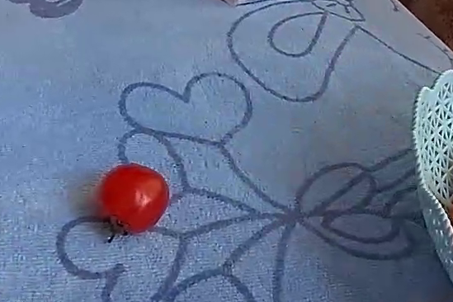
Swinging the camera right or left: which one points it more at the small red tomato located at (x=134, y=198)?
Left.
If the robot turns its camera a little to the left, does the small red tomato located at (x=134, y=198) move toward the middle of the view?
Yes.
